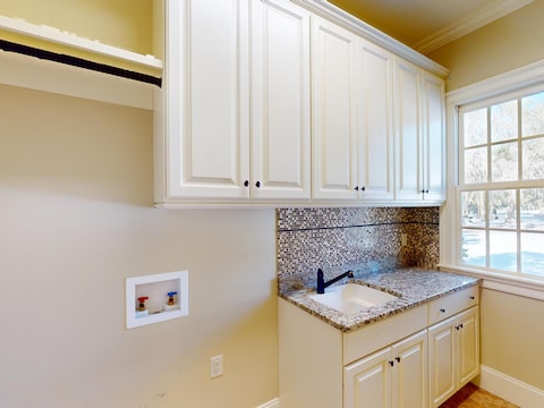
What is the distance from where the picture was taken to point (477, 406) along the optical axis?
1.84m

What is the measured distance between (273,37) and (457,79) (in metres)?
1.64

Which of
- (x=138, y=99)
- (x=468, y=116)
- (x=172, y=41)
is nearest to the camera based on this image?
(x=172, y=41)

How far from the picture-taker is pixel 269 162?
1413mm

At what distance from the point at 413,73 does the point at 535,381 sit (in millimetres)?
2260

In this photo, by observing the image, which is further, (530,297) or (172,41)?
(530,297)

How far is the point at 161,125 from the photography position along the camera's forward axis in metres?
1.21

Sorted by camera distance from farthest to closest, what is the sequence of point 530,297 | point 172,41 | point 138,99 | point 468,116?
1. point 468,116
2. point 530,297
3. point 138,99
4. point 172,41

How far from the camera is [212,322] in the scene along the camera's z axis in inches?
63.8

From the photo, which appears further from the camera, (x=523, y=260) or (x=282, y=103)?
(x=523, y=260)

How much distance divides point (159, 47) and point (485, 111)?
224 cm

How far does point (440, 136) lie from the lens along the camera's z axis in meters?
2.16

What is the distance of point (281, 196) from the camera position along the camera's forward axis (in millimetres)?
1441

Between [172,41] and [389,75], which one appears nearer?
[172,41]

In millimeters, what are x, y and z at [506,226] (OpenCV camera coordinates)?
(1697, 160, 1916)

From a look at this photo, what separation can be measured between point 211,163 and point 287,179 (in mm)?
395

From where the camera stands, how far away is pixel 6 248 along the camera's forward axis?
1.21 metres

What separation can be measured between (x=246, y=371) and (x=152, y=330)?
2.07 ft

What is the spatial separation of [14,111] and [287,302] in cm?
156

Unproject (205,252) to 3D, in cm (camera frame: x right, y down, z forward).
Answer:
(-36, 27, 160)

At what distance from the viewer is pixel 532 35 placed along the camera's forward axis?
173 cm

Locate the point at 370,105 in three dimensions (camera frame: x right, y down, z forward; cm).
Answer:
(63, -62, 175)

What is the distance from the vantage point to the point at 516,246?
1.86 metres
